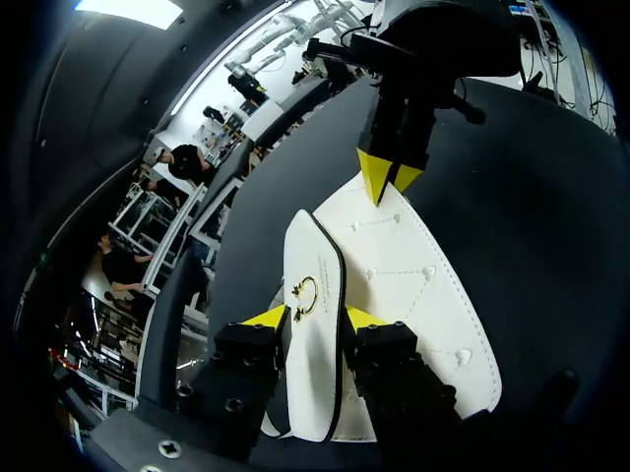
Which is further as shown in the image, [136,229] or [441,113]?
[136,229]

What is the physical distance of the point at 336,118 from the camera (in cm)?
50.3

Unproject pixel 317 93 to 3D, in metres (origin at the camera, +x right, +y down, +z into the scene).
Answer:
(0.020, -1.007, 1.248)

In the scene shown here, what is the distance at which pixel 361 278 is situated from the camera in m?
0.132

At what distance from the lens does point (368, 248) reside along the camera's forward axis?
0.459 feet

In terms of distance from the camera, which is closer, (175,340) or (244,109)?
(175,340)

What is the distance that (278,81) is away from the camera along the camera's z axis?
4.241 metres

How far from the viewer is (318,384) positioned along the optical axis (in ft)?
0.329

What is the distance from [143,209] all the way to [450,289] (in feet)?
14.975

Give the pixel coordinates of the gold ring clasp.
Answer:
[306,292]

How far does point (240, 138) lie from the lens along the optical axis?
490.2 cm

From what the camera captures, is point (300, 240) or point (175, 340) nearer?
point (300, 240)

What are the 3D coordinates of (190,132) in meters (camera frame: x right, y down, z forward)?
(-3.606, -2.972, 4.740)

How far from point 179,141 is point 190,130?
0.489m

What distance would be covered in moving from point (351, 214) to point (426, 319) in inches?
4.02

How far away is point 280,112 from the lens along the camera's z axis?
1.389 meters

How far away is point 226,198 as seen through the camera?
1.465m

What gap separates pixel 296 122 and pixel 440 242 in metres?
1.657
